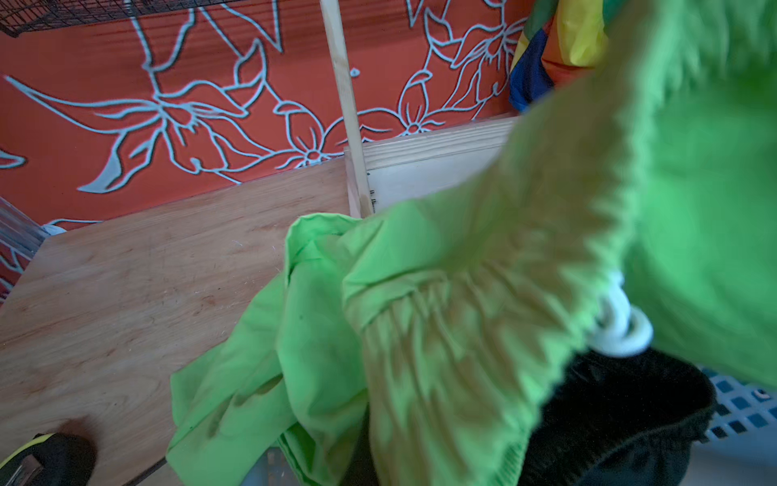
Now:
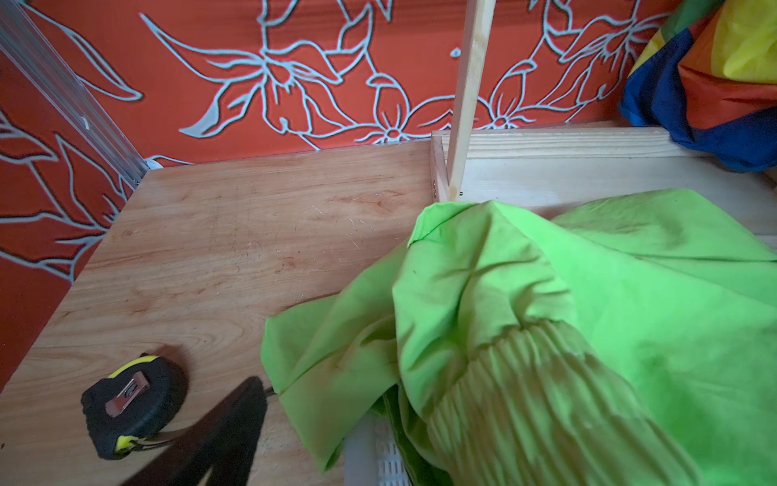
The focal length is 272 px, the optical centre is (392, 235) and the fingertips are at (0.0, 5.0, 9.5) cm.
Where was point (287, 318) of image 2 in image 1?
[193, 368]
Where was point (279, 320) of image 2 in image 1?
[183, 371]
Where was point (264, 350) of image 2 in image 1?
[174, 402]
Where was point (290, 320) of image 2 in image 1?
[197, 369]
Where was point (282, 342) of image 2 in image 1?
[188, 394]
